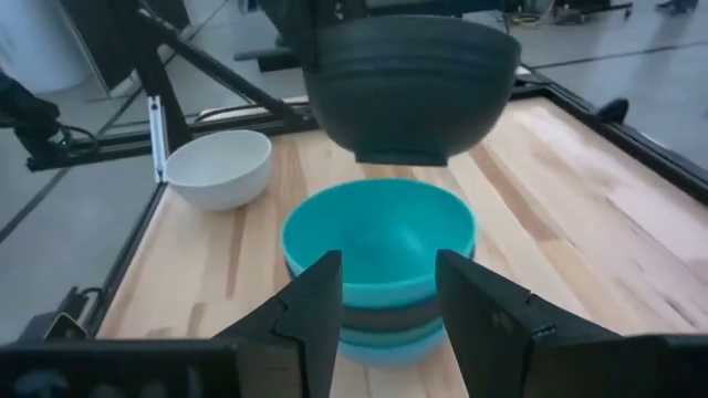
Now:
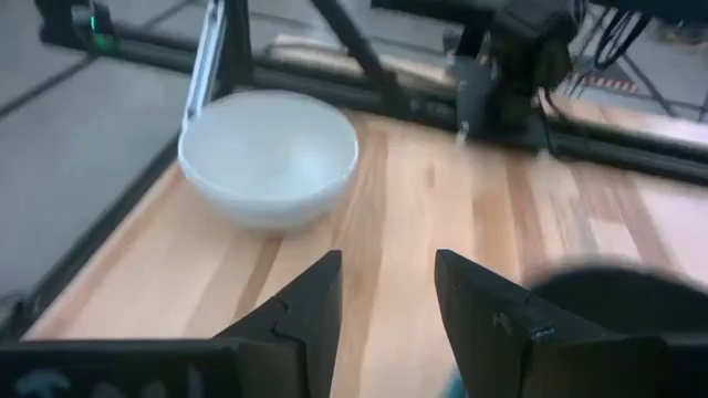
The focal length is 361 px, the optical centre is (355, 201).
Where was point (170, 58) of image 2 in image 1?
[128, 148]
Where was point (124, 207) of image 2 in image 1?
[138, 232]
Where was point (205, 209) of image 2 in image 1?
[191, 216]
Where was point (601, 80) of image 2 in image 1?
hidden
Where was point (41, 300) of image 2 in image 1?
[111, 290]
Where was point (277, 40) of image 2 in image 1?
[202, 114]
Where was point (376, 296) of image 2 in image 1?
hidden
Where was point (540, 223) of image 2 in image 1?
hidden
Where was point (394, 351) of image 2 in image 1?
hidden
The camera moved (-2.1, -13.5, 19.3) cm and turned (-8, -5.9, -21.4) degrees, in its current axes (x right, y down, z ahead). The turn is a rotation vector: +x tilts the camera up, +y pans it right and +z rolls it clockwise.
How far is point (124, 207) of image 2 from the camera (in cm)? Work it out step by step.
Match in image 1: (138, 232)
Lens distortion: small
Without the rotation = (138, 232) rotated by (8, 5.9, 21.4) degrees = (195, 111)
Parallax in y = 111 - 207 = -96 px
Pixels from centre = 111 - 201 = -90 px
Depth = (focal length * move down - pixels from centre * move ahead) / parallax = (361 * (-13.5) - (-90) * 19.3) / (-96) = (-4873.5 - (-1737)) / (-96) = -3136.5 / (-96) = 32.7 cm
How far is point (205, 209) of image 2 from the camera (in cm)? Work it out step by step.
Match in image 1: (191, 216)
Lens distortion: small
Without the rotation = (191, 216) rotated by (8, 5.9, 21.4) degrees = (246, 114)
Parallax in y = 114 - 209 = -95 px
Pixels from centre = 114 - 201 = -87 px
Depth = (focal length * move down - pixels from centre * move ahead) / parallax = (361 * (-13.5) - (-87) * 19.3) / (-95) = (-4873.5 - (-1679.1)) / (-95) = -3194.4 / (-95) = 33.6 cm
